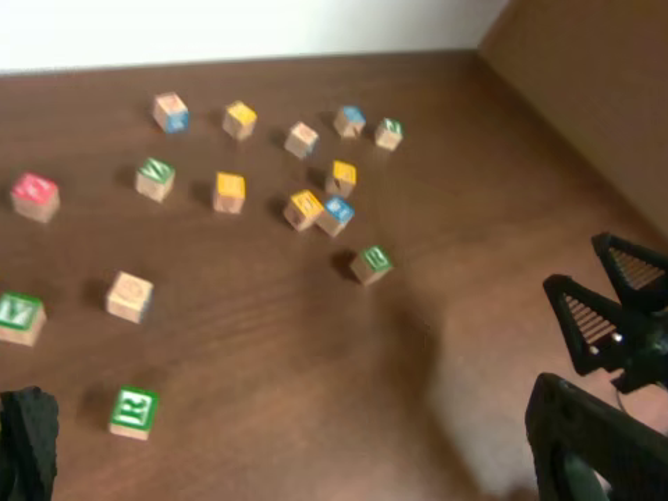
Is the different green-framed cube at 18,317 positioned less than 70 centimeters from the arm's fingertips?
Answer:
yep
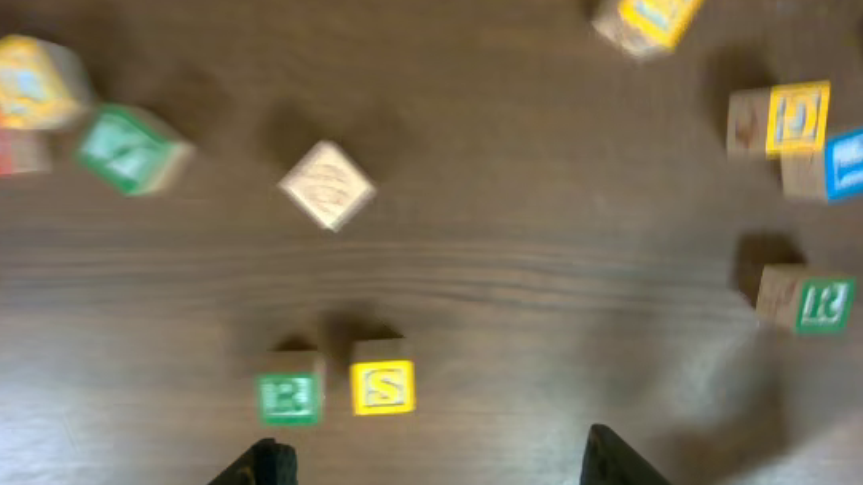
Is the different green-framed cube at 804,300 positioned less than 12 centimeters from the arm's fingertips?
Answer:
nope
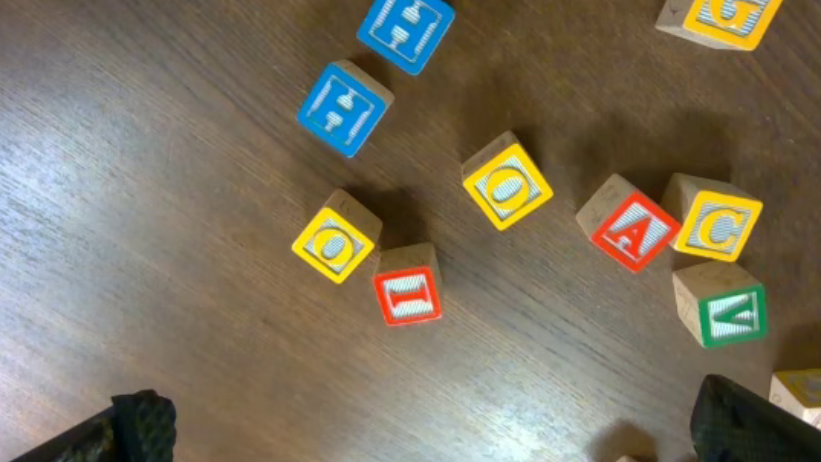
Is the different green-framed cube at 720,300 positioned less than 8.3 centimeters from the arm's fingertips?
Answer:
nope
